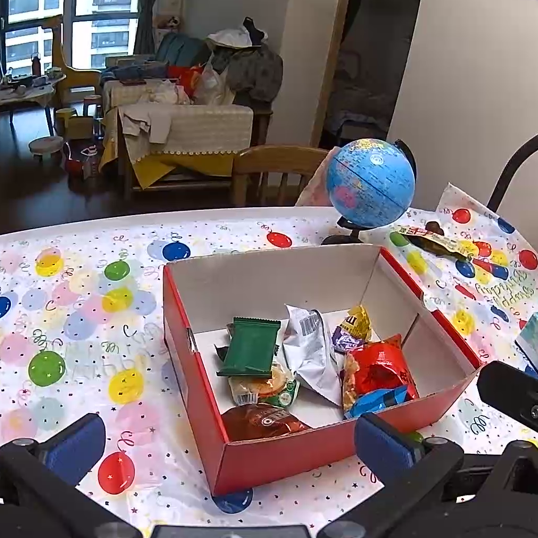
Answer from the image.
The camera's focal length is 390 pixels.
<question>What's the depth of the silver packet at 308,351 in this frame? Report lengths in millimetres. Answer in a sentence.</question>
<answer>In this image, the depth of the silver packet at 308,351 is roughly 442 mm.</answer>
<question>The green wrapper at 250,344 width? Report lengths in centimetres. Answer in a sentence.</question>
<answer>The estimated width of the green wrapper at 250,344 is 5.0 cm.</answer>
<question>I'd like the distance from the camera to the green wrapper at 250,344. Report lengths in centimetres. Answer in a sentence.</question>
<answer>From the lens, the green wrapper at 250,344 is about 41.1 cm away.</answer>
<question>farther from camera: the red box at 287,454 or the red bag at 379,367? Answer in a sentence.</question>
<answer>When the red box at 287,454 and the red bag at 379,367 are compared by camera distance, the farther is the red bag.</answer>
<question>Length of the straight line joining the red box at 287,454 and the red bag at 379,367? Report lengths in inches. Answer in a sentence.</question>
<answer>From the red box at 287,454 to the red bag at 379,367 it is 5.7 in.</answer>
